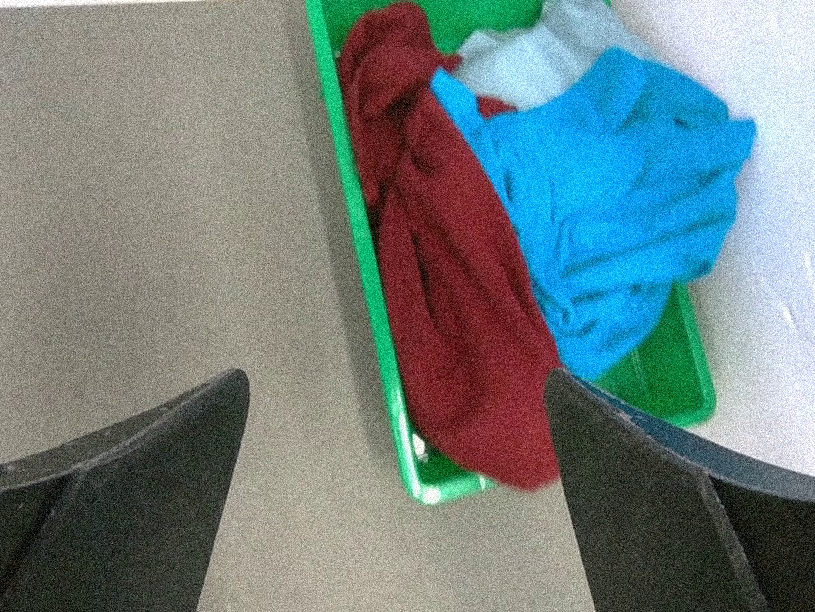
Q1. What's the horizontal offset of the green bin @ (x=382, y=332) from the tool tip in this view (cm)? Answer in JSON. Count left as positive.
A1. {"left_cm": 1.2}

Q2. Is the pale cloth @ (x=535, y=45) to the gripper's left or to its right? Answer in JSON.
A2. {"result": "right"}

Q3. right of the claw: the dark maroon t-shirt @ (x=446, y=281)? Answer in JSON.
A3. {"result": true}

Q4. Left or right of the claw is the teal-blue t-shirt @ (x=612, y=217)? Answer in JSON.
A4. {"result": "right"}

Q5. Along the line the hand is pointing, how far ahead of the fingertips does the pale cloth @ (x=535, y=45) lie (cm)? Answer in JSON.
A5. {"result_cm": 33.5}

